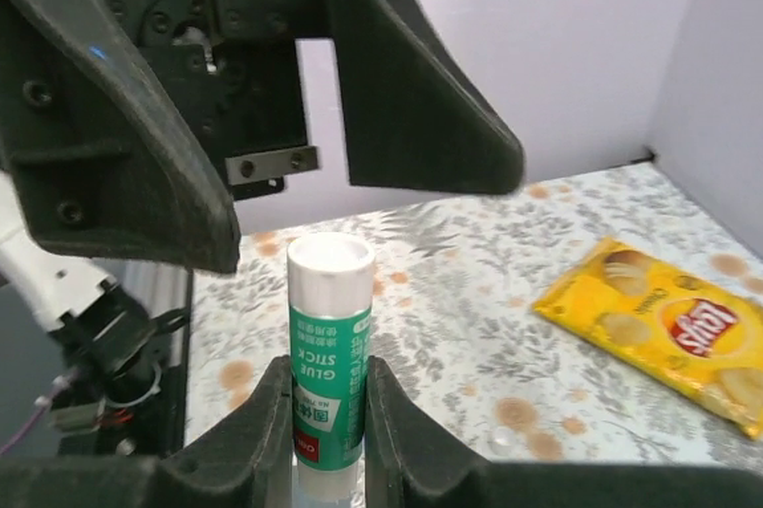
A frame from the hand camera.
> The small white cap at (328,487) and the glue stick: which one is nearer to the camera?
The glue stick.
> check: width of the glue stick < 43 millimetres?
Yep.
